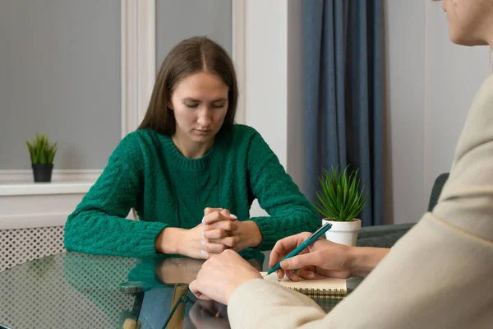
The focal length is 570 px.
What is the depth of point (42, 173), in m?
2.832
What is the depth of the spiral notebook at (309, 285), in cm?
99.1
